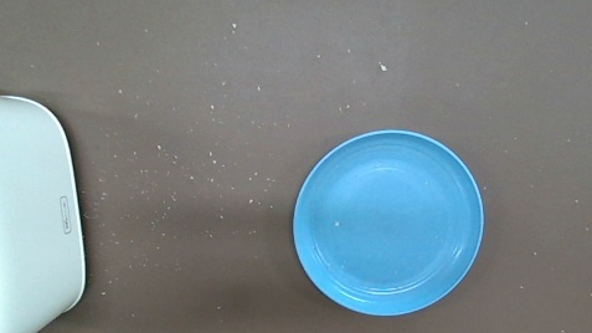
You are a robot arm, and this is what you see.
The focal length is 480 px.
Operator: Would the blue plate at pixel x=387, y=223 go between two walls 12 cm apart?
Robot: no
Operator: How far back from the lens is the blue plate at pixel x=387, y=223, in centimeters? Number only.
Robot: 51.9
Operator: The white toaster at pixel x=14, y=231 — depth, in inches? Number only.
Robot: 15.4
